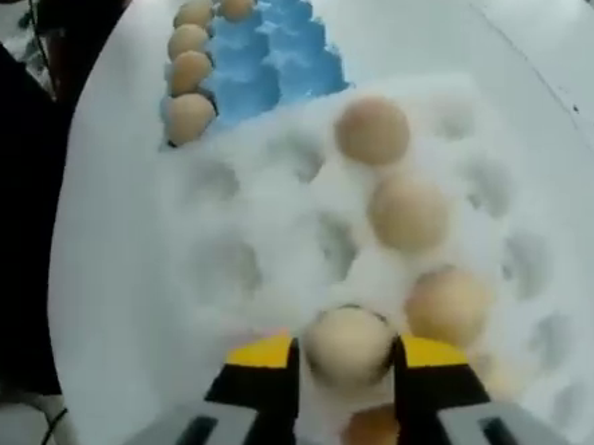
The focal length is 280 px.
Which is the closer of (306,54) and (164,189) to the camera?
(164,189)

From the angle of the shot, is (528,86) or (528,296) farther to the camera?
(528,86)

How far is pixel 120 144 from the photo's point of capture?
0.231m

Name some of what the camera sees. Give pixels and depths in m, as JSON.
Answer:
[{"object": "egg", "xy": [347, 343], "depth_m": 0.098}]

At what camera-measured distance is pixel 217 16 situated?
219 mm

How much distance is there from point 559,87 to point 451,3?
0.178 meters

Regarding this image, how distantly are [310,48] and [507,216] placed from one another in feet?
0.630

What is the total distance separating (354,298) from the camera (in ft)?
0.412

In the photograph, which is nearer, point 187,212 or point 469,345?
point 469,345

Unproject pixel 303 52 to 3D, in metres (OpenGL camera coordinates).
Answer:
(0.001, 0.136, -0.199)

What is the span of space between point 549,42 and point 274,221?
0.419 metres

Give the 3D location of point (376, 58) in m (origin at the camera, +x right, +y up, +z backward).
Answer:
(0.065, 0.147, -0.213)

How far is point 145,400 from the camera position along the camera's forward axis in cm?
15.2

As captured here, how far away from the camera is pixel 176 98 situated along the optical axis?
0.175 metres

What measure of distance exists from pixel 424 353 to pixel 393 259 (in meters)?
0.050

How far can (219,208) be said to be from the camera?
153 millimetres

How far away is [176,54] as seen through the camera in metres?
0.196

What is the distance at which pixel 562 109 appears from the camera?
0.168 metres
